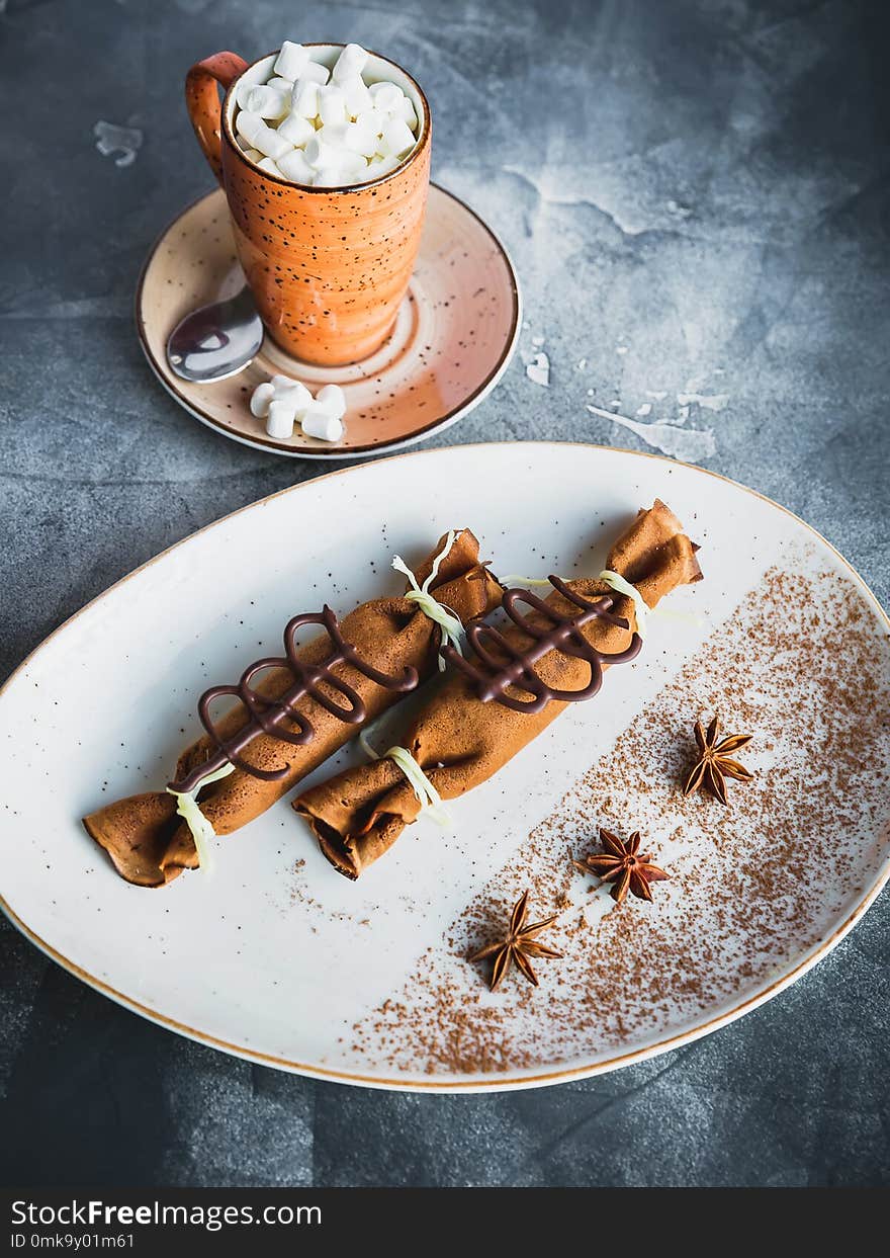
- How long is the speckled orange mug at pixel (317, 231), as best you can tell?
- 11.7 centimeters.
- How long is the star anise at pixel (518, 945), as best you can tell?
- 3.2 centimeters.
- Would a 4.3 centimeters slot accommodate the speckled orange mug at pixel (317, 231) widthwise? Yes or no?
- no
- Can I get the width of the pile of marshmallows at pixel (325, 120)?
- I'd put it at 6.2 centimeters.
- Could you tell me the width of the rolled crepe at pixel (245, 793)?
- I'd say 3.3 centimeters.
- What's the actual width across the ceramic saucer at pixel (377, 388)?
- 14.6 centimeters or so.
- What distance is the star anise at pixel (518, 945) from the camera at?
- Its depth is about 54.5 centimeters.
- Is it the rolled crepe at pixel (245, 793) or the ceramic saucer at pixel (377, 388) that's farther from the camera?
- I'd go with the ceramic saucer.
